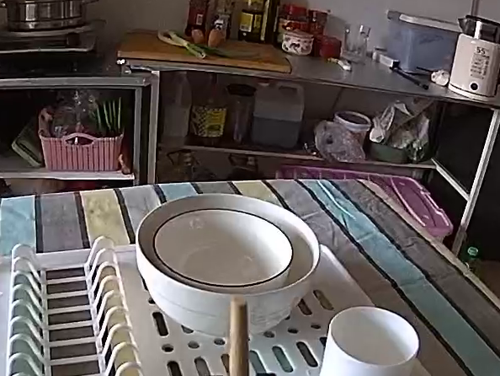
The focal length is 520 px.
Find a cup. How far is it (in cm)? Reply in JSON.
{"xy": [371, 374], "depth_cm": 33.8}
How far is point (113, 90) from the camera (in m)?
1.261
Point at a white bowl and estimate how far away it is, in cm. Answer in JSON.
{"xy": [199, 306], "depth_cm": 38.2}
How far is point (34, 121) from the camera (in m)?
1.358
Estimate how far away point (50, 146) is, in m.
1.261
